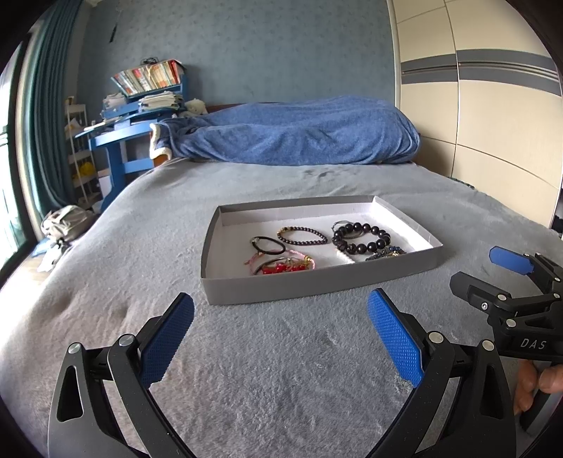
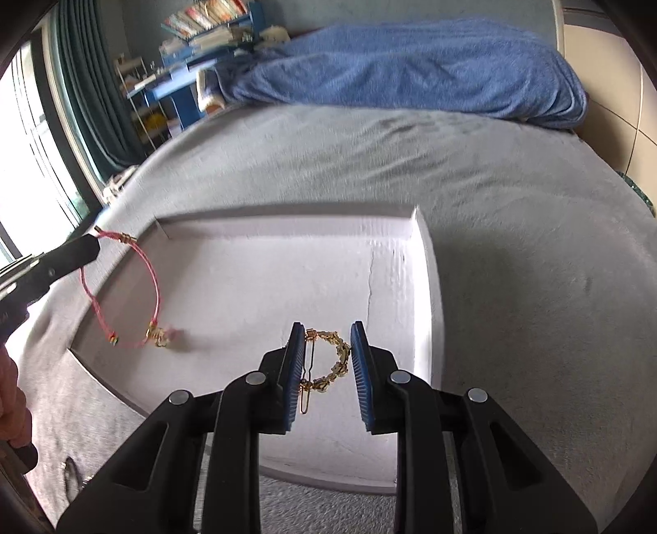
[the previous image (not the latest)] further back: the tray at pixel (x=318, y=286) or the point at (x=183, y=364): the tray at pixel (x=318, y=286)
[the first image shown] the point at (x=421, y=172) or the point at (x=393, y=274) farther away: the point at (x=421, y=172)
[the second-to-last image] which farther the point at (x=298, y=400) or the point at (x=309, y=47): the point at (x=309, y=47)
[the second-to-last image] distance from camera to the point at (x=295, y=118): 106.9 cm
